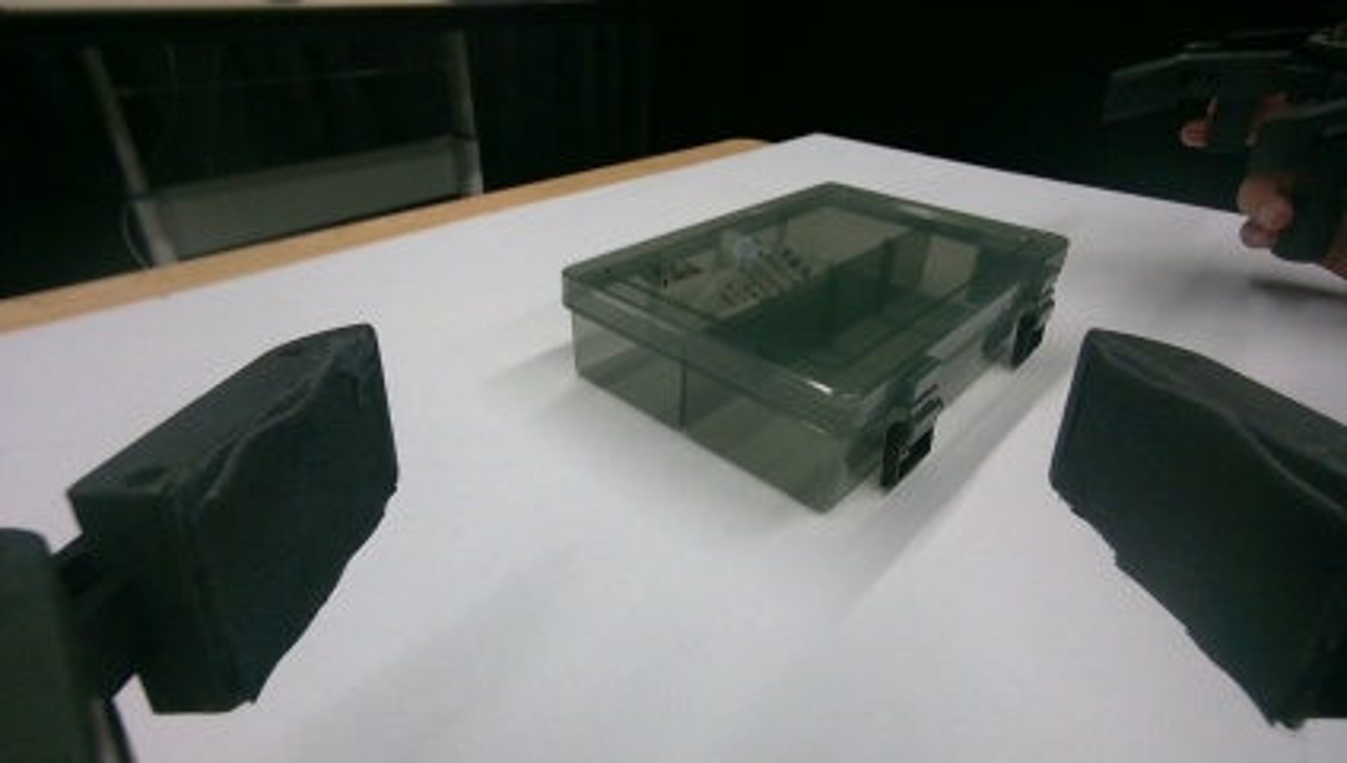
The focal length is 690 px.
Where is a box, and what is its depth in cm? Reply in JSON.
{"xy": [818, 325], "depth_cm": 30.8}
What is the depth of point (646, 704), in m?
0.164
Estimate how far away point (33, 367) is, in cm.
28.5
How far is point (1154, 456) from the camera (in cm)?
7.3
